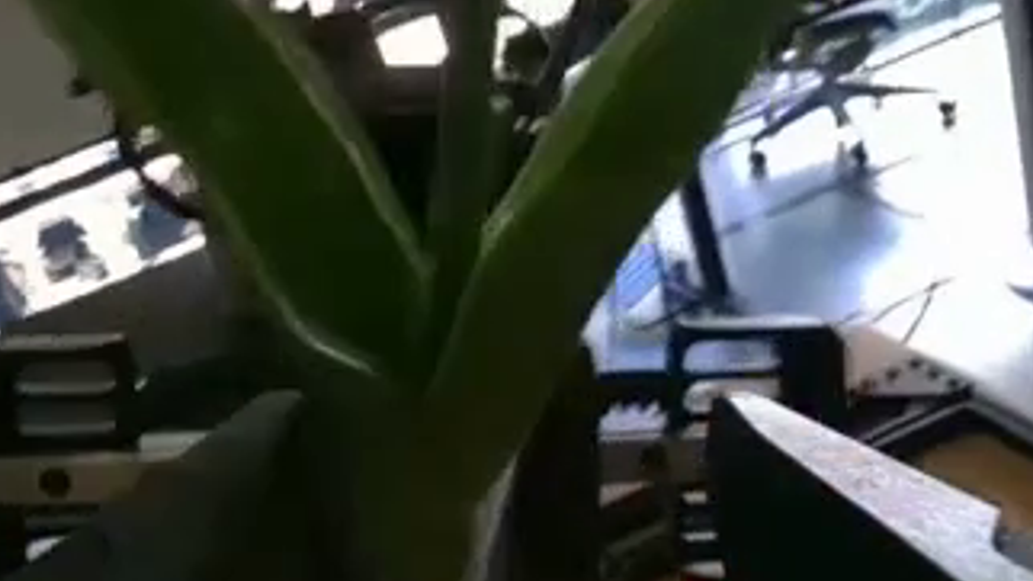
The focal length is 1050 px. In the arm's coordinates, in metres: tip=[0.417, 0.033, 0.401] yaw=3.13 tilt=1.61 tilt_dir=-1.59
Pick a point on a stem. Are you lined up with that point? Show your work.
Stem: pixel (469, 123)
Spot straight below the gripper: (531, 434)
Gap right in the picture ≈ 0.004 m
Gap up in the picture ≈ 0.003 m
Picture right, in the arm's axes = (cos(yaw), sin(yaw)) = (cos(3.13), sin(3.13)) = (-1.000, 0.012)
Picture up, in the arm's axes = (-sin(yaw), cos(yaw)) = (-0.012, -1.000)
Move = gap right * picture right + gap up * picture up = 0.004 * (-1.000, 0.012) + 0.003 * (-0.012, -1.000) = (-0.004, -0.003) m
Target = tip + move = (0.417, 0.033) + (-0.004, -0.003) = (0.413, 0.030) m
Distance to move = sqrt((-0.004)^2 + (-0.003)^2) = 0.005 m
Lined up (within 0.02 m)? 0.005 < 0.02, so yes
